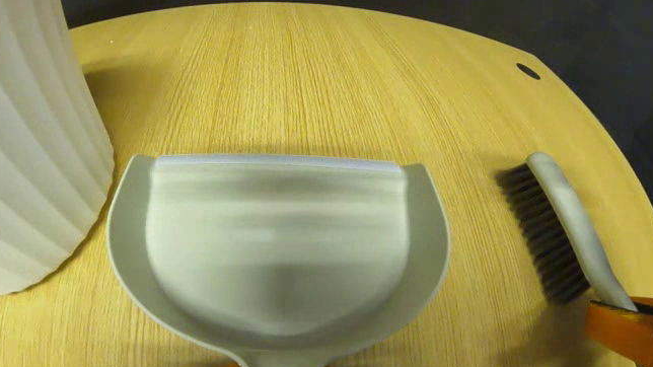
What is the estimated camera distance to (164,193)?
6.37 inches

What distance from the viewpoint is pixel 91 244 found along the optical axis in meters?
0.15

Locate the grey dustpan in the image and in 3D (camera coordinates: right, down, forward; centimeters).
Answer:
(277,250), at (-2.5, 3.8, 15.8)

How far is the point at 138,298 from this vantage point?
0.11 meters

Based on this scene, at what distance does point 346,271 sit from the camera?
0.16m

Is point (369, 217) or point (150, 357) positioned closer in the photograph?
point (150, 357)

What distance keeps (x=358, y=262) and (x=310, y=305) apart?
36 millimetres

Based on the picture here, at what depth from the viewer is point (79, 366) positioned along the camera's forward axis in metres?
0.10

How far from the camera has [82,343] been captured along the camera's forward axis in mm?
112

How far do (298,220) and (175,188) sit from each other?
71 mm

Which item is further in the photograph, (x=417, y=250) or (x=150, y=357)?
(x=417, y=250)

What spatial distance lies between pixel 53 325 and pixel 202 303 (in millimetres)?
94

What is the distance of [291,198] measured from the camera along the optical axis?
0.17 meters

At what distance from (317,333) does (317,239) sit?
0.177 feet

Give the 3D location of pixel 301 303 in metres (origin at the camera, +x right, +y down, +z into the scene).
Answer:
(-0.011, 0.065, 0.146)

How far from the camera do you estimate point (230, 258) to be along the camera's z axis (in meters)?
0.15

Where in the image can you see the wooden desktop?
(277, 71)

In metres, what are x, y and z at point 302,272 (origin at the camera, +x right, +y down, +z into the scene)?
(-0.011, 0.050, 0.155)

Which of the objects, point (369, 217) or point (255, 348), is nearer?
point (255, 348)
